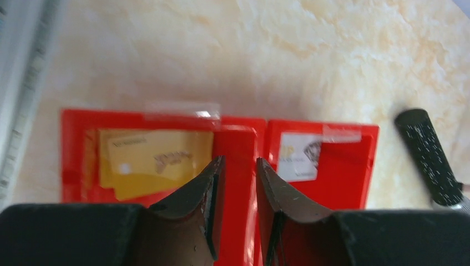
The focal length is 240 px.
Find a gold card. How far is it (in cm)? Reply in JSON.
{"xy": [159, 158], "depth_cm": 20.7}
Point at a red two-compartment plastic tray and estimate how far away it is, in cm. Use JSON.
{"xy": [247, 141], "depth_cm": 17.2}
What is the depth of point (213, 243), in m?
0.095
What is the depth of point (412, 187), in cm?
39.3
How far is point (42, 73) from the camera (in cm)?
17.7
